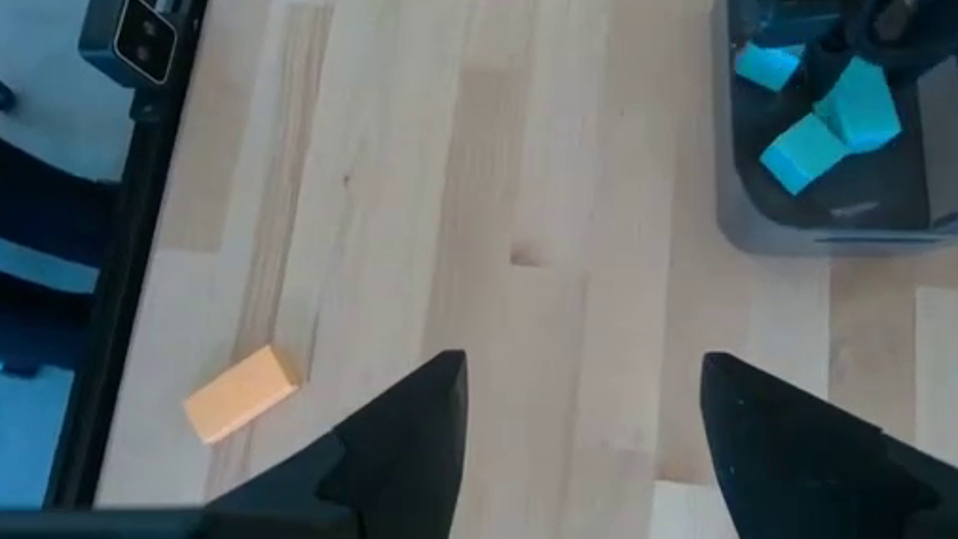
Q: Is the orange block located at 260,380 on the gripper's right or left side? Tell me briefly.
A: Left, I think.
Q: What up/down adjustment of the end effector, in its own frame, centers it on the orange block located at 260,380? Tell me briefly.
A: Looks like 13.2 centimeters down.
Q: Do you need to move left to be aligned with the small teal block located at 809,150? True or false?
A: False
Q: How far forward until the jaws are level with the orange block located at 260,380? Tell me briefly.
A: Approx. 22.0 centimeters.
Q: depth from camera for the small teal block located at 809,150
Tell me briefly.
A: The small teal block located at 809,150 sits about 34.6 centimeters away.
